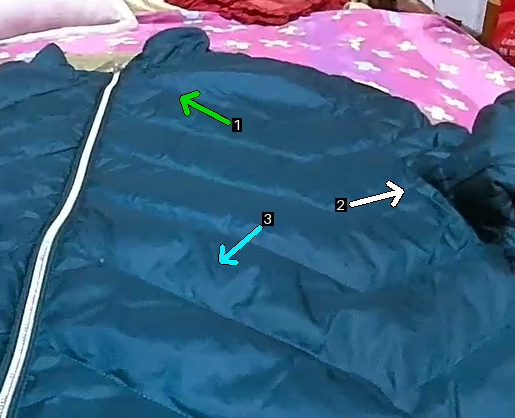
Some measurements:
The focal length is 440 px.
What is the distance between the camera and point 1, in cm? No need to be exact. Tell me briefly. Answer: The estimated depth of point 1 from the camera is 35 cm.
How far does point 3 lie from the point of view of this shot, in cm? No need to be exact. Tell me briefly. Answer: Point 3 sits 19 cm from the camera.
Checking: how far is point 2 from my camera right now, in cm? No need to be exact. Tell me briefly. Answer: The distance between the lens and point 2 is 26 cm.
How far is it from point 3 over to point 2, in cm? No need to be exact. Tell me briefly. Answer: From point 3 to point 2 it is 13 cm.
